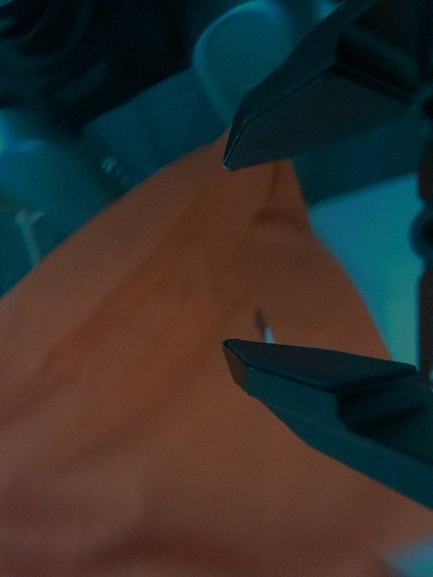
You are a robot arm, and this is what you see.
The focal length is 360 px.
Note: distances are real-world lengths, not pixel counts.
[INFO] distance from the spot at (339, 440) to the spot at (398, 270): 6.0 in
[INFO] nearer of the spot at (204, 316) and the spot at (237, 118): the spot at (237, 118)
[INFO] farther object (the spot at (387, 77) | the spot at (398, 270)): the spot at (398, 270)
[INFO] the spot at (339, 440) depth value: 2.4 in
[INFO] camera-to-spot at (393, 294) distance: 7.4 in
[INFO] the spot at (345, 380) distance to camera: 2.5 in
